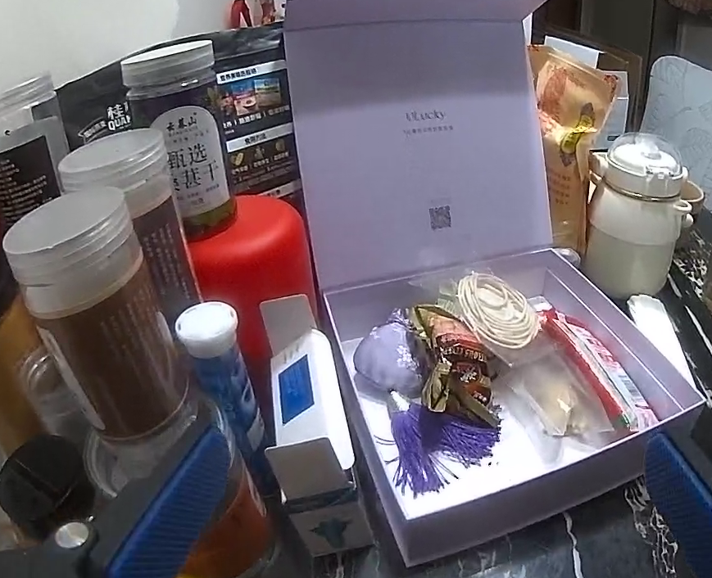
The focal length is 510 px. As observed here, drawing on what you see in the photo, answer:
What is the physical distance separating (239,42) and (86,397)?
29.3cm

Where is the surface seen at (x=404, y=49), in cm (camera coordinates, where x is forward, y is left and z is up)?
(39.5, -3.6, 20.4)

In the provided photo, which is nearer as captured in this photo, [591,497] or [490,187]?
[591,497]

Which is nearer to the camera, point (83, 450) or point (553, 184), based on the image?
point (83, 450)

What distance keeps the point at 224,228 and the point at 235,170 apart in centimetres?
8.3

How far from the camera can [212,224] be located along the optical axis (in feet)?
1.010

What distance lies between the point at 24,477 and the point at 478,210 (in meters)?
0.398

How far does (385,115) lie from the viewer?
402mm

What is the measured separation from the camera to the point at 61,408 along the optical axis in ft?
0.824

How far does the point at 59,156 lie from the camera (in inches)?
10.09

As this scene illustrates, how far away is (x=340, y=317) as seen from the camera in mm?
424

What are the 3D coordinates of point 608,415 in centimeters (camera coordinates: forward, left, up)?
(31.7, -17.6, -9.2)

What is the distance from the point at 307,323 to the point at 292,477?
0.116 m

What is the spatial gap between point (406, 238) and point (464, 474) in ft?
0.655

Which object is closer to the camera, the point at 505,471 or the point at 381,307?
the point at 505,471

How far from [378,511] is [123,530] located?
26.4 centimetres

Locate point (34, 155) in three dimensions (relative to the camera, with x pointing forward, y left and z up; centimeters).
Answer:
(24.0, 18.8, 7.4)

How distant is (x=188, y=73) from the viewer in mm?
258

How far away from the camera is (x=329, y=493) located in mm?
246

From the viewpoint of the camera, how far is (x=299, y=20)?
1.186 feet

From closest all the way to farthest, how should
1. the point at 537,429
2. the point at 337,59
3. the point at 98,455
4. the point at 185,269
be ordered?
the point at 98,455, the point at 185,269, the point at 537,429, the point at 337,59

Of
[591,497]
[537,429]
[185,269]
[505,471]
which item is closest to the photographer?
[185,269]

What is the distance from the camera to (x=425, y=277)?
433mm
